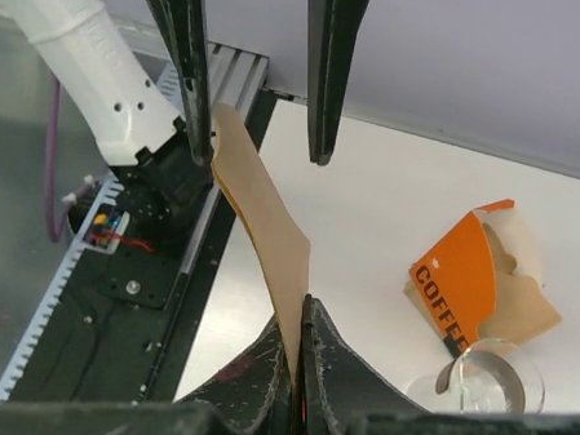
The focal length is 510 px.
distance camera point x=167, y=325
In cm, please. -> 51.7 cm
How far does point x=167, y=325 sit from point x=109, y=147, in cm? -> 18.8 cm
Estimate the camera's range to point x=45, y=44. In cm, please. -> 39.1 cm
